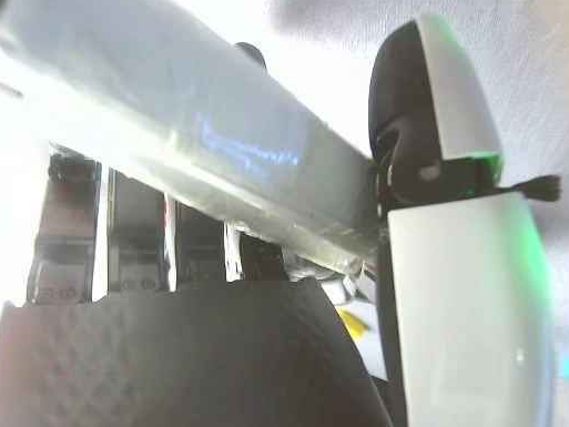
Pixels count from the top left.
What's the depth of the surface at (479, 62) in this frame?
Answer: 131 mm
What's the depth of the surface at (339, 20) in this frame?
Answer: 139 mm
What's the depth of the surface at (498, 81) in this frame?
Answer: 134 mm
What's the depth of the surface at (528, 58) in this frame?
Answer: 124 mm
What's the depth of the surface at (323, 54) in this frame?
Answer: 153 mm
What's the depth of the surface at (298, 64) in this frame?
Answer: 162 mm
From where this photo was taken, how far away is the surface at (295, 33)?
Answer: 150 mm
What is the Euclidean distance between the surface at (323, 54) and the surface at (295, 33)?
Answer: 15 mm
